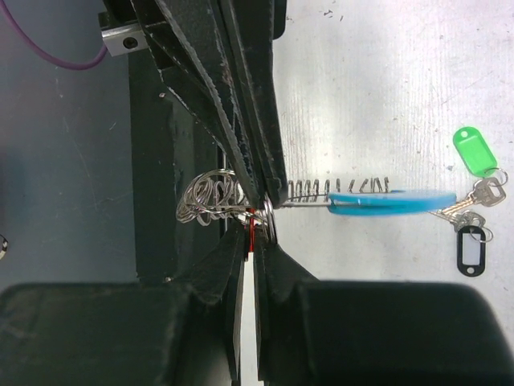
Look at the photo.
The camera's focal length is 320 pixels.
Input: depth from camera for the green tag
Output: about 0.289 m
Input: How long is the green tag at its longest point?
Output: about 0.049 m
